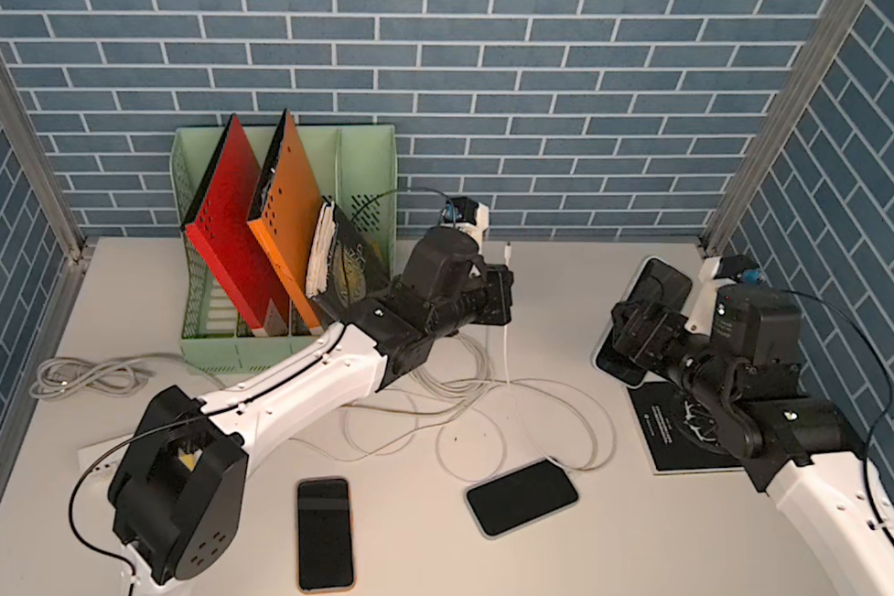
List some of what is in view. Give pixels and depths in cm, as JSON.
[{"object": "phone with orange case", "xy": [323, 504], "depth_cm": 90.3}]
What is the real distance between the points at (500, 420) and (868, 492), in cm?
54.6
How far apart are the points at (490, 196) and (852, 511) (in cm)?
79.4
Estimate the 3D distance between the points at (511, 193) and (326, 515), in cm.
63.4
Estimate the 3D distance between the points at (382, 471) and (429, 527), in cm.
10.2
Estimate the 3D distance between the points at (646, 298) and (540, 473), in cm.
33.7
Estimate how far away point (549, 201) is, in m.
1.205
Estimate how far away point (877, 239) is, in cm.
89.2
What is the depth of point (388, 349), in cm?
62.8
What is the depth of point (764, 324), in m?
0.557
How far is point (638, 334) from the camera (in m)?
0.713
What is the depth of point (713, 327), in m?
0.608
